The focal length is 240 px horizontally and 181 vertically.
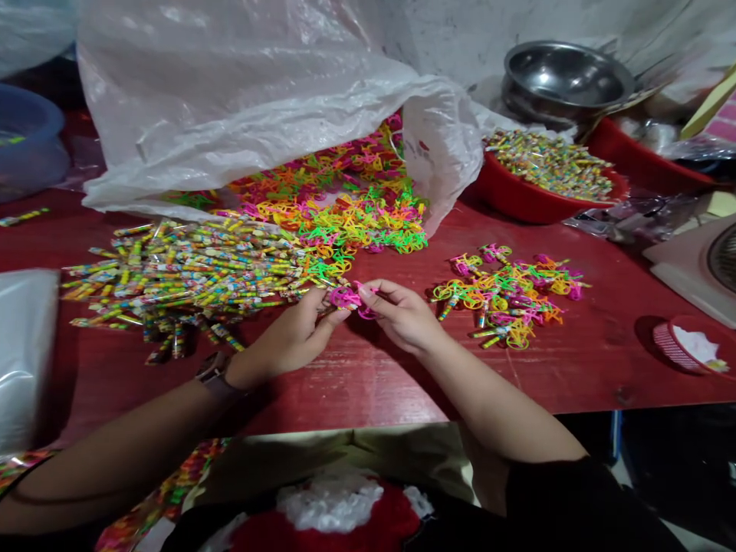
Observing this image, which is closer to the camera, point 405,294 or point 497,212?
point 405,294

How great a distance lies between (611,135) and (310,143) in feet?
2.82

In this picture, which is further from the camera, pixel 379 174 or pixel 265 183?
pixel 379 174

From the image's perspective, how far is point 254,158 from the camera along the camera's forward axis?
1.017 feet

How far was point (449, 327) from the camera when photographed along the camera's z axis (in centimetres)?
40.1

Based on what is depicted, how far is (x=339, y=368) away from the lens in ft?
1.10

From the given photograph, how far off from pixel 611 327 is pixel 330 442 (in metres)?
0.58

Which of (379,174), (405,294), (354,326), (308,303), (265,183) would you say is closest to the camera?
(308,303)

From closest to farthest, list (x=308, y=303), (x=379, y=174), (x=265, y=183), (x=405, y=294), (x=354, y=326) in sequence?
(x=308, y=303)
(x=405, y=294)
(x=354, y=326)
(x=265, y=183)
(x=379, y=174)

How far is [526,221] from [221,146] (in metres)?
0.66

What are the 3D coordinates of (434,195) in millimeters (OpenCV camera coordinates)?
(142, -226, 511)

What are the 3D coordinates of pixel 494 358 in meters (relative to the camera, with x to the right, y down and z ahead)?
(0.206, 0.176, 0.386)

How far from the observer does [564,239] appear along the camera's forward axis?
60.5cm

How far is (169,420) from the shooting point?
0.22 meters

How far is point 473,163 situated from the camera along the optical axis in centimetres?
40.9

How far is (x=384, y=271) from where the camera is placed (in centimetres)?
44.7

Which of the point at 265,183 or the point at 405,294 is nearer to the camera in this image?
the point at 405,294

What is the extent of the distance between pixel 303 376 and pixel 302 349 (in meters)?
0.11

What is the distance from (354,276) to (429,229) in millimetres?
212

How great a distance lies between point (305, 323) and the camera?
254mm

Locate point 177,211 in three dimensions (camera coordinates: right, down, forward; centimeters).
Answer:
(-30.7, -13.7, 39.0)

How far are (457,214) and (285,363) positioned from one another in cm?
56.3

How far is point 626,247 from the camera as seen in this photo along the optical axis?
2.002 ft
